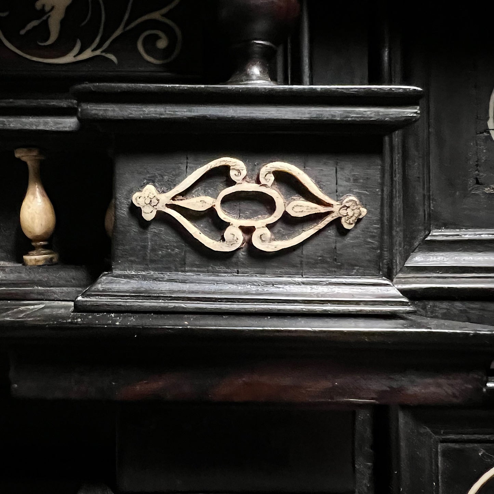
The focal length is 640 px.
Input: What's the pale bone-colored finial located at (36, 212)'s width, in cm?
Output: 1.4 centimetres.
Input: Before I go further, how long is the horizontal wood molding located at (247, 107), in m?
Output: 0.123 metres.
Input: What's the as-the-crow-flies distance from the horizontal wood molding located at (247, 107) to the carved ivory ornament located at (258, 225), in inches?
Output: 1.7 inches.
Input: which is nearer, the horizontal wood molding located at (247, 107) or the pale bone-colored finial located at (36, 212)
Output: The horizontal wood molding.
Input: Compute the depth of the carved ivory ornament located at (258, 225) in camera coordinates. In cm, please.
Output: 23.7 centimetres.
